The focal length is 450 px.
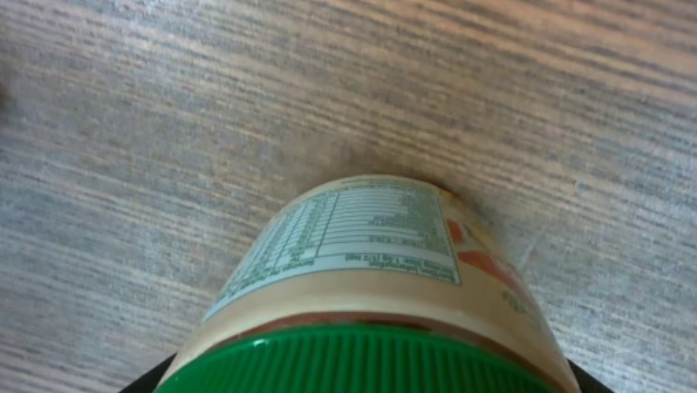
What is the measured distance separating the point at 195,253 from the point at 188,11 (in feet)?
0.20

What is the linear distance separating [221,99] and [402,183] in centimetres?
4.7

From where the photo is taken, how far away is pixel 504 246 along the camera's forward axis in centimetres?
11.0

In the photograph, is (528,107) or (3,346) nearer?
(528,107)

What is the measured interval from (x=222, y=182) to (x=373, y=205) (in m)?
0.04

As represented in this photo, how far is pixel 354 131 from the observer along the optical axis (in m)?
0.10

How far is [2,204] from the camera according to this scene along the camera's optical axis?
4.96 inches

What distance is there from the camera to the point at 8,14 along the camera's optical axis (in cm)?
10.8

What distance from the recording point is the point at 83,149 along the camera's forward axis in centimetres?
11.7

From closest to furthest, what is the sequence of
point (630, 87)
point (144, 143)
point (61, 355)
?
point (630, 87) < point (144, 143) < point (61, 355)

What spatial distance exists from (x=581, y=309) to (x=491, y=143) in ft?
0.17

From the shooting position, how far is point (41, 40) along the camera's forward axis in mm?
109

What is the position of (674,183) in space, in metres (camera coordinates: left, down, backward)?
(-0.075, -0.003, -0.099)

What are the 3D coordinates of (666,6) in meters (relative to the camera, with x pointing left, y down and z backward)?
(-0.065, -0.039, -0.088)

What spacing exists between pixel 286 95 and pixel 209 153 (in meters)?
0.03

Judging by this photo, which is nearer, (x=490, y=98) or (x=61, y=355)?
(x=490, y=98)

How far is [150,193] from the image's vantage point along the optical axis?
11.9 centimetres

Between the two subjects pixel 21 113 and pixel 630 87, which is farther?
pixel 21 113

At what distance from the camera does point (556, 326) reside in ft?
0.38

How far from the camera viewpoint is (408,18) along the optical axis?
96 mm

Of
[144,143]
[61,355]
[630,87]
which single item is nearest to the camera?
[630,87]

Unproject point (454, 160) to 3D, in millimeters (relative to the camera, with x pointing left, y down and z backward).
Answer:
(-25, -9, -104)

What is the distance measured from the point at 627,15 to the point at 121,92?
0.12 meters
